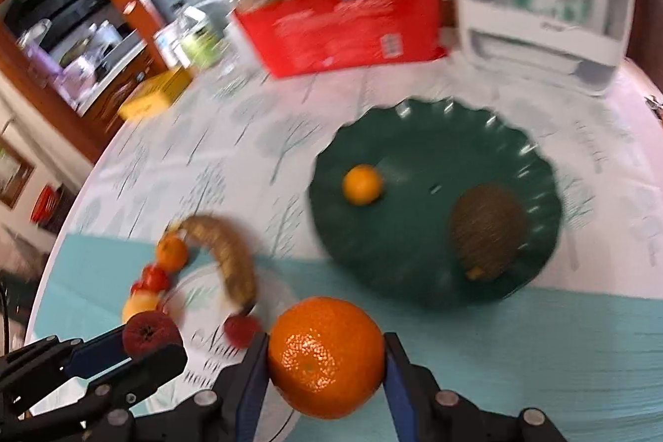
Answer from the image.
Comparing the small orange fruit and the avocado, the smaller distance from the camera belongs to the avocado.
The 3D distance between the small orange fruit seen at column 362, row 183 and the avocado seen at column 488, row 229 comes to 5 inches.
